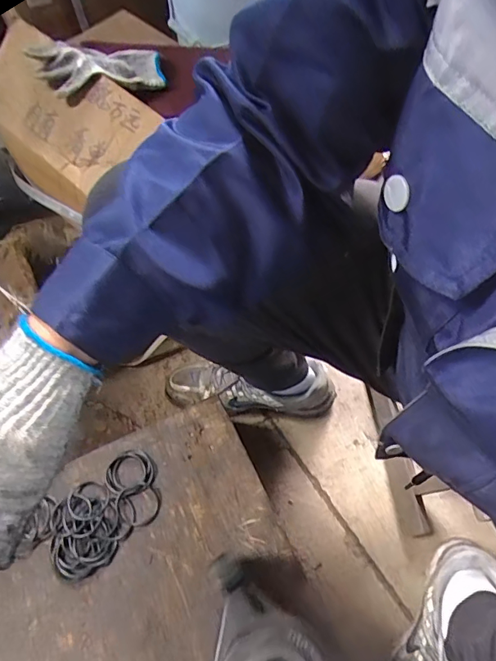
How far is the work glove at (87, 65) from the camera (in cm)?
64.9
